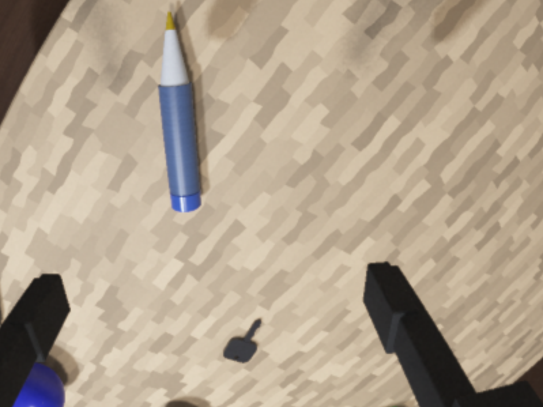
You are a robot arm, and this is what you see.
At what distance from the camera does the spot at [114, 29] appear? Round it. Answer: 21 centimeters
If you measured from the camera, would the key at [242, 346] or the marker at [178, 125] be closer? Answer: the marker
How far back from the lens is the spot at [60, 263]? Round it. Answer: 27 centimeters
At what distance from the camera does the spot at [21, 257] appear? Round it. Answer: 26 centimeters
